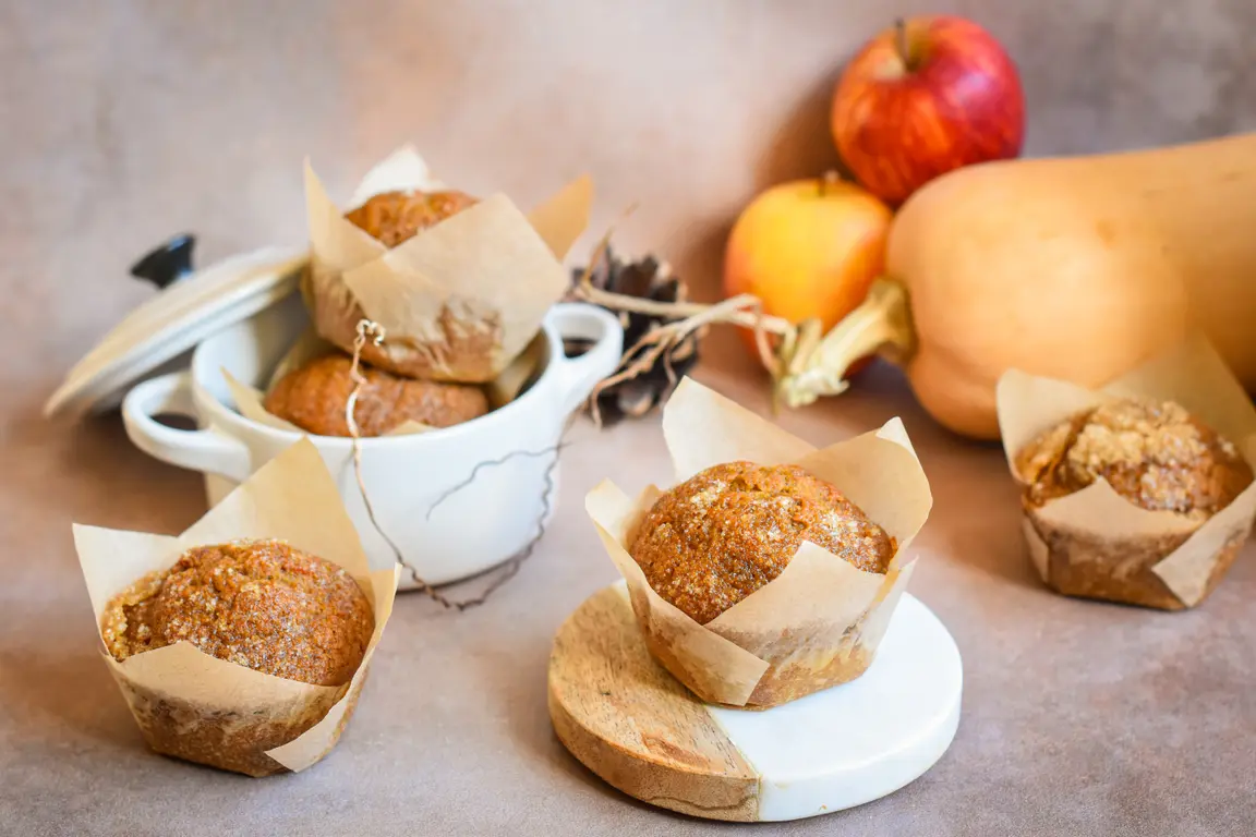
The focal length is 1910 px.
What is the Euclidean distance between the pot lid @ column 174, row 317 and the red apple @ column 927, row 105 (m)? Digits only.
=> 0.281
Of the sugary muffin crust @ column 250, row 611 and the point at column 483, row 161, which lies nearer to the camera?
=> sugary muffin crust @ column 250, row 611
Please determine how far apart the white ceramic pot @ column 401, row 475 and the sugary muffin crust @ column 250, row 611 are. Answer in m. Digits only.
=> 0.078
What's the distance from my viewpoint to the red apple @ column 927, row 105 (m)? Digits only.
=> 0.692
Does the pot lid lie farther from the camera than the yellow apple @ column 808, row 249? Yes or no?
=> No.
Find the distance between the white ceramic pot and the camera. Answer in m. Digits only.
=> 0.554
